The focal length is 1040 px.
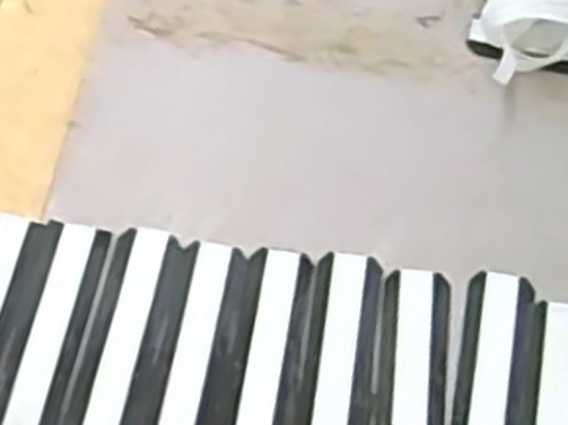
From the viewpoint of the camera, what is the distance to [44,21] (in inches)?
22.22

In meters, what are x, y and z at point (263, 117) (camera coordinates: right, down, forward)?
(-0.010, -0.048, 0.532)

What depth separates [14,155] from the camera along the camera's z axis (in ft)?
1.72

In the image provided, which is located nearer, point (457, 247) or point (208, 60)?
point (457, 247)

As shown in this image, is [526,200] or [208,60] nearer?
[526,200]

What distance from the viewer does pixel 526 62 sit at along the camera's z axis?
21.17 inches

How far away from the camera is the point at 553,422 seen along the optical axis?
17.86 inches

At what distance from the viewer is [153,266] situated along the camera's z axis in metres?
0.50

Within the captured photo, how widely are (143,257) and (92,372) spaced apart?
6.0cm

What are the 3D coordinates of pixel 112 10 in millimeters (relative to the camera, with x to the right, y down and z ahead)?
(-91, -107, 571)

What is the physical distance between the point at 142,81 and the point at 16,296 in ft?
0.43

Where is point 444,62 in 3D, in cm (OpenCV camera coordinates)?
(8.3, -7.8, 54.6)

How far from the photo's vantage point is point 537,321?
47.8 centimetres

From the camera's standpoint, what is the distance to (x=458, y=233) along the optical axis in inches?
19.40

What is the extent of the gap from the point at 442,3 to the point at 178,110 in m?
0.15

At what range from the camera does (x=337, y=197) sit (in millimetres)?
506

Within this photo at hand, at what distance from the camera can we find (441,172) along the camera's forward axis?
509 mm

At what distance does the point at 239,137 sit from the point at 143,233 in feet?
0.23

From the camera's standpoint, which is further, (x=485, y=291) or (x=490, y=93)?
(x=490, y=93)

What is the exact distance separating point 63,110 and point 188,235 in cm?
9.7
